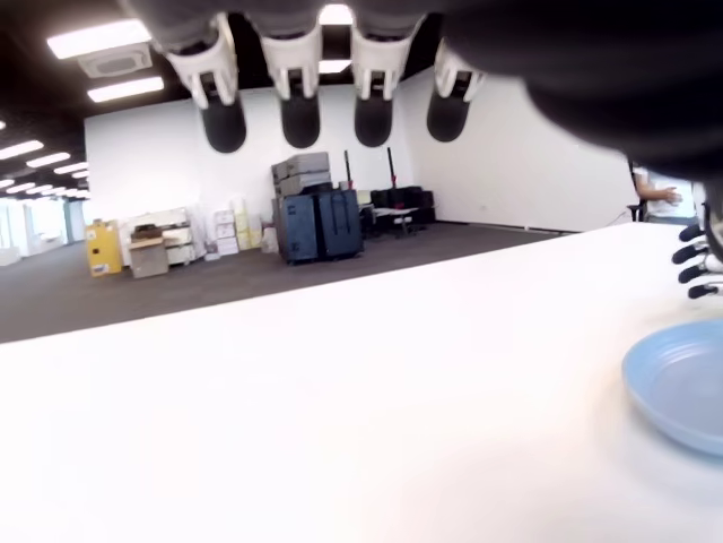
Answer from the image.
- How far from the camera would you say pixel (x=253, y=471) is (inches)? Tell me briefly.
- Roughly 9.6 inches.
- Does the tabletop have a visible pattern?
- No, the tabletop looks plain white with no visible pattern.
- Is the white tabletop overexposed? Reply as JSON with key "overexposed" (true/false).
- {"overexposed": true}
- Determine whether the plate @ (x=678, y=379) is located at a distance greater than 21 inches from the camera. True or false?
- false
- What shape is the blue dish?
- Round and shallow
